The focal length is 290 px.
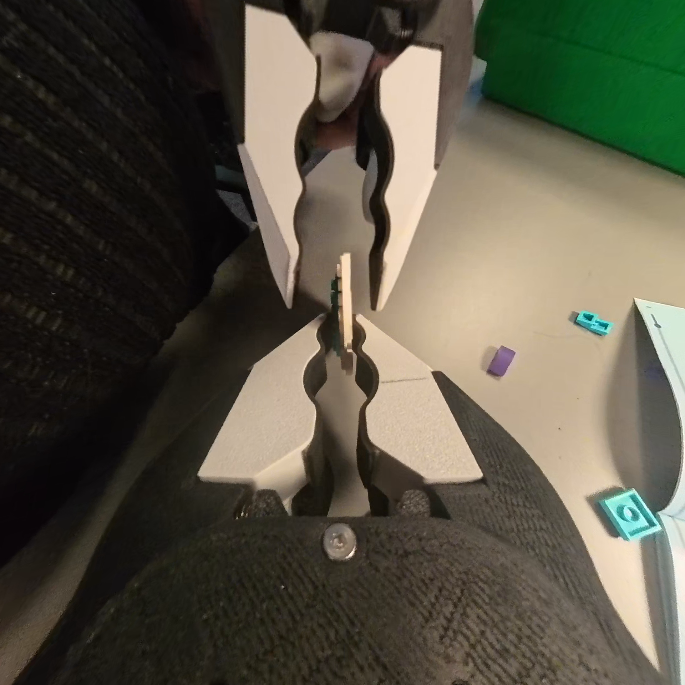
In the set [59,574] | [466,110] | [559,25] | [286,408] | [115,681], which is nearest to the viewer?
[115,681]

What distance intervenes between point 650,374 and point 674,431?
0.098 feet

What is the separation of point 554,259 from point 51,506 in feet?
0.99

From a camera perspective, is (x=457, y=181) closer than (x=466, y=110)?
Yes

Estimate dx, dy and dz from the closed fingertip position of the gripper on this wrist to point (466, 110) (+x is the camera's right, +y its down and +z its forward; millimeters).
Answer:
(119, -208, 121)

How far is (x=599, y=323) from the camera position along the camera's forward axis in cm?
16.9

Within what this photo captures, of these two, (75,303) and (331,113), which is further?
(331,113)

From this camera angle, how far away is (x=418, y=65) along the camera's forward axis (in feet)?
0.36

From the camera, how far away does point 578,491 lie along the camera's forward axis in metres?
0.13

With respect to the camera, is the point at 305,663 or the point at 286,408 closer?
the point at 305,663

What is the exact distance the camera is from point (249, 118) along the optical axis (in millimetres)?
103

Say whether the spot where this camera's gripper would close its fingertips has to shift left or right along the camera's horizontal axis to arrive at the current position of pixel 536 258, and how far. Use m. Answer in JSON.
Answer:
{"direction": "right", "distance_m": 0.131}

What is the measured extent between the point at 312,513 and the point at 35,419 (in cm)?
11.2

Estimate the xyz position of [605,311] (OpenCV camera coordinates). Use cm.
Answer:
(15.8, -1.9, 17.3)

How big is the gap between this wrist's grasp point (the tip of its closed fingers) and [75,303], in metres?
0.11

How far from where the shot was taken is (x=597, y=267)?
187mm

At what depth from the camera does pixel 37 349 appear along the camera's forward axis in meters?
0.09

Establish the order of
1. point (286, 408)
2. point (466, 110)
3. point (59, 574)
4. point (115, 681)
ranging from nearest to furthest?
1. point (115, 681)
2. point (286, 408)
3. point (59, 574)
4. point (466, 110)

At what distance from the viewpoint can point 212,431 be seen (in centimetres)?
7.5

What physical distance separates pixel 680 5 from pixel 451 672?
325 mm

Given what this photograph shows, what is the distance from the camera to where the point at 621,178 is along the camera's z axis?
22.0cm

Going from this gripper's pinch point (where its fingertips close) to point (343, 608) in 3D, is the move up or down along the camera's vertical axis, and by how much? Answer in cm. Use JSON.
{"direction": "down", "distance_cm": 5.3}

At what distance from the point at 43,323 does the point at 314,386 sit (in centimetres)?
8.9

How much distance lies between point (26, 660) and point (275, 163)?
22.8cm

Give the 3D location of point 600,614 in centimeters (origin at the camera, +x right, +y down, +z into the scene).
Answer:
(4.0, 4.3, 4.5)

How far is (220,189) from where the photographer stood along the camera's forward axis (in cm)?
41.0

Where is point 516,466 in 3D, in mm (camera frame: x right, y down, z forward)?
(40, 29, 66)
